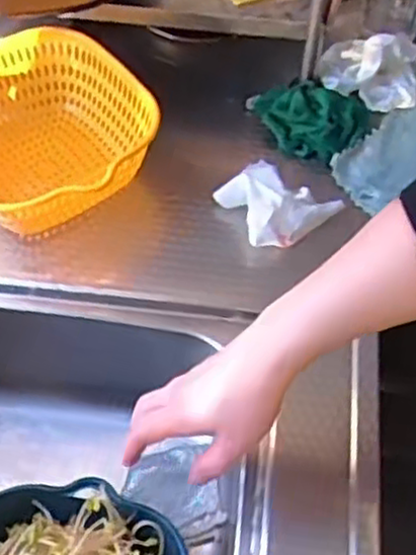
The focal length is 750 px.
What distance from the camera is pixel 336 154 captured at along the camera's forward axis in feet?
2.518

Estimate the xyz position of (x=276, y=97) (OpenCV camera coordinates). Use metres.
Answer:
(0.075, -0.193, 0.807)

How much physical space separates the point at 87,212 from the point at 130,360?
0.490 ft

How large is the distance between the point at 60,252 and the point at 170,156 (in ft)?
0.665

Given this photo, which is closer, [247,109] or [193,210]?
[193,210]

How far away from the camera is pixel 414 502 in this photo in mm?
1245

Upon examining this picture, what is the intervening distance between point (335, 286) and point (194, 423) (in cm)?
13.2

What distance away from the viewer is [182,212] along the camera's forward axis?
74.6cm

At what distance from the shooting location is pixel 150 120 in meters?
0.708

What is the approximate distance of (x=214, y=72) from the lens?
34.19 inches

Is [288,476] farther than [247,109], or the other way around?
[247,109]

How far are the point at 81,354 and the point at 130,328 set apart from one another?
2.95 inches

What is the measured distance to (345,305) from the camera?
45.4cm

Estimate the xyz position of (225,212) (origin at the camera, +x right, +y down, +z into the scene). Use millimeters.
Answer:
(18, -65, 747)

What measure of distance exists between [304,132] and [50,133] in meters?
0.266

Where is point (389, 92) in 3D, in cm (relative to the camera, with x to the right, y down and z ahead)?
(19.8, -20.2, 81.4)

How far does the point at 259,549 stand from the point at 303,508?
20.1 centimetres

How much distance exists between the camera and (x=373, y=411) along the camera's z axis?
61.7cm

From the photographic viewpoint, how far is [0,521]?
69.1 centimetres

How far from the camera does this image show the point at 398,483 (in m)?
1.235
